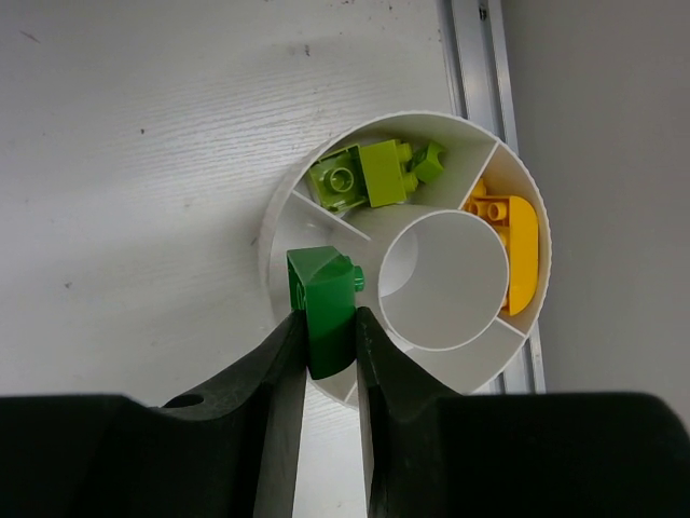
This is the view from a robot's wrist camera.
Q: Moving rightward in the image from the dark green brick at pixel (325, 298), is the gripper heading away from or toward the metal rail at pixel (473, 54)?
(A) away from
(B) toward
A: (B) toward
Q: With left and right reversed by mistake, which of the metal rail at pixel (473, 54) or the dark green brick at pixel (325, 298) would be picked as 'the one on the left'?
(A) the dark green brick
(B) the metal rail
A: (B) the metal rail
Q: Does the dark green brick at pixel (325, 298) fall short of being as close to the camera as the central well at pixel (443, 281)?
(A) yes
(B) no
A: (B) no
